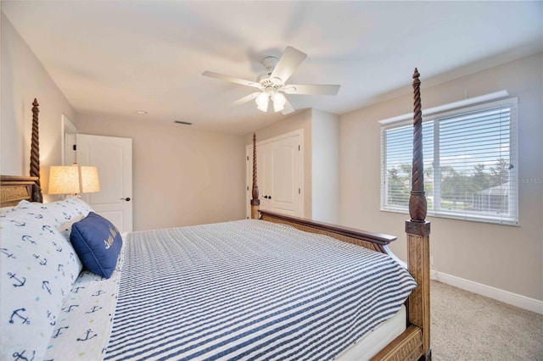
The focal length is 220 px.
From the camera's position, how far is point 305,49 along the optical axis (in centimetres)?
191

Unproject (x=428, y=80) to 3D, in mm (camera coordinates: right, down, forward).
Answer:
(1790, -1143, 2508)

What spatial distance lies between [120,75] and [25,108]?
873 millimetres

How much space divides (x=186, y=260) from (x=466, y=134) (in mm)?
3068

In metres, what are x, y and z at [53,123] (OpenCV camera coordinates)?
(-2.47, -0.65, 2.50)

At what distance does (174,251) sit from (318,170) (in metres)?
2.54

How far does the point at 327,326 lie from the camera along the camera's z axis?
0.88 metres

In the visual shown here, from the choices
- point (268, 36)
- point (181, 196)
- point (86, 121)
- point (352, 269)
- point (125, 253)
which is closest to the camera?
point (352, 269)

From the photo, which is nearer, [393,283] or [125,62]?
[393,283]

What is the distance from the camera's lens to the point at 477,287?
2342mm

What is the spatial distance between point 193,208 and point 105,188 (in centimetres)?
157

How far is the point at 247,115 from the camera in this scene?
3777 millimetres

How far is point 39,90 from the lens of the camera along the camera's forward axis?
2051mm

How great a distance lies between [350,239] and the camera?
1623 mm

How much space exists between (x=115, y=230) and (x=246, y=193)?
12.5ft

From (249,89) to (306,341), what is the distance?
8.34ft

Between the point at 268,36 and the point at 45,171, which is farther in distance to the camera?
the point at 45,171

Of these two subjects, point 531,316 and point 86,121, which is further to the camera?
point 86,121

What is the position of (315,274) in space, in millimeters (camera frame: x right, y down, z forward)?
(212, 454, 1068)

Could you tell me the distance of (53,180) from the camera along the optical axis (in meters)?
2.19

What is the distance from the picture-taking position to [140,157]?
4109mm

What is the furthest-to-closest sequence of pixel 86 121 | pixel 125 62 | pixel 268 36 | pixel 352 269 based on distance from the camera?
pixel 86 121
pixel 125 62
pixel 268 36
pixel 352 269

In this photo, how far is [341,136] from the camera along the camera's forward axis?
376 centimetres
